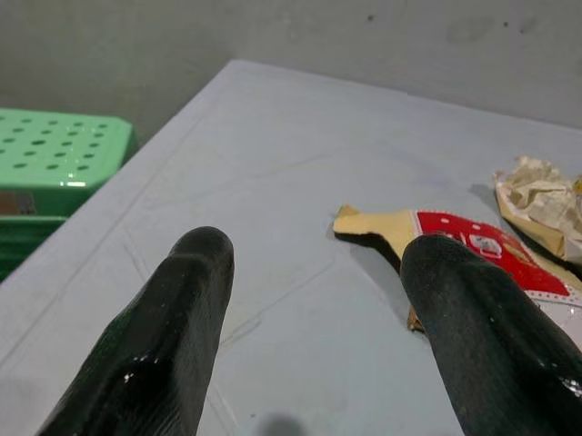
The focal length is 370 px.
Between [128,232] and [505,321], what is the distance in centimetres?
20.7

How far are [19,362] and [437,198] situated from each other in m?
0.323

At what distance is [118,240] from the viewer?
211 mm

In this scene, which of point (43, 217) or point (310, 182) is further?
point (43, 217)

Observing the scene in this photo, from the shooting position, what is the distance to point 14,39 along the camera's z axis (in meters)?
0.824

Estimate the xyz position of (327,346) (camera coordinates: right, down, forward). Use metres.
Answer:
(0.015, 0.063, 0.179)

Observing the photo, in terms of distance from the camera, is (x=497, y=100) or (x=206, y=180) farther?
(x=497, y=100)

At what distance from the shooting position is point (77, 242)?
0.203 m

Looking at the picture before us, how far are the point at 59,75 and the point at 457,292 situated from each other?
1.021m

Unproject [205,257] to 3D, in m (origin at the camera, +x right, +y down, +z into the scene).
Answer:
(-0.020, 0.009, 0.082)

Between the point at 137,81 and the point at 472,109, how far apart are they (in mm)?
787

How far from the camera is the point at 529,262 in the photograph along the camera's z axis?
0.745 ft

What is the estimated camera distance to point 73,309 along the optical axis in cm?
16.5

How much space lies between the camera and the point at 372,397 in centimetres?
16.0

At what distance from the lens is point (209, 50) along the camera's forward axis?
0.824 meters

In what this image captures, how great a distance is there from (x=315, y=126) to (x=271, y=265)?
10.74 inches

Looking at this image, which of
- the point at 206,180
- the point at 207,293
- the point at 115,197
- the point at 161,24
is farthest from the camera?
the point at 161,24

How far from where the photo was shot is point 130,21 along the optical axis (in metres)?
0.808

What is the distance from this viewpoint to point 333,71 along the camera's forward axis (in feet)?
2.758

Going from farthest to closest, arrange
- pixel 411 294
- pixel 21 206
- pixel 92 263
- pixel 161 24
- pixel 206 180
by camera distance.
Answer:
pixel 161 24 → pixel 21 206 → pixel 206 180 → pixel 92 263 → pixel 411 294

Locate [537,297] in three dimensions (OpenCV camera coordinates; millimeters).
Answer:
(131, 44, 199)

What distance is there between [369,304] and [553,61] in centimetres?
95.2

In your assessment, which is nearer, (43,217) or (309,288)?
(309,288)
